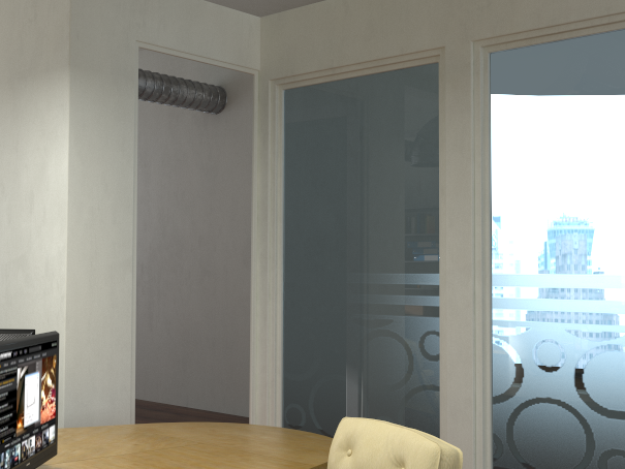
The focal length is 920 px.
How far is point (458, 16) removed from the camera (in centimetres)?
590

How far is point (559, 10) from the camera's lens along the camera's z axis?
5.56 meters

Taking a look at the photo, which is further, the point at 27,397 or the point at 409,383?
the point at 409,383

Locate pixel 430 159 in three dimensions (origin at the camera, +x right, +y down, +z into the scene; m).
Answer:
(0.69, -0.46, 6.05)

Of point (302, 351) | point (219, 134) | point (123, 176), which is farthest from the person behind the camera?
point (219, 134)

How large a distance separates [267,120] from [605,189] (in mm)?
2257

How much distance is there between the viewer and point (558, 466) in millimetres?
5537

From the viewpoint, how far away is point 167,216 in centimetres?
1121

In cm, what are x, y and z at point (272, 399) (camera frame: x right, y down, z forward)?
(-28, 115, 658)

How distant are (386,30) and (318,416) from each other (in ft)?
8.43

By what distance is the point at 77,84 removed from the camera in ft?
17.5

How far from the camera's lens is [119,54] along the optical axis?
5.61 m

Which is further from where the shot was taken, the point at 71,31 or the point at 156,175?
the point at 156,175

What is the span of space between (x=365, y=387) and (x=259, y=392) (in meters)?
0.80

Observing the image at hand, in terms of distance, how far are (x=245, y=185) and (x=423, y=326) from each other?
4845 millimetres

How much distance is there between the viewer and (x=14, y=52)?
18.4ft

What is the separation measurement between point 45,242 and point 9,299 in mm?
504

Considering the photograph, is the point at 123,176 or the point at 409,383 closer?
the point at 123,176

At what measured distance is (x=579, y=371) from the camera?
5500 mm

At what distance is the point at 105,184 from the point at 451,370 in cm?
232

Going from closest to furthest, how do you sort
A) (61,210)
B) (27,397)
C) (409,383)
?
(27,397)
(61,210)
(409,383)

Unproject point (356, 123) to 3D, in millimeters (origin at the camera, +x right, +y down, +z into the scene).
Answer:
(274, -733, 6354)

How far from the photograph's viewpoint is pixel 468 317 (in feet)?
18.9
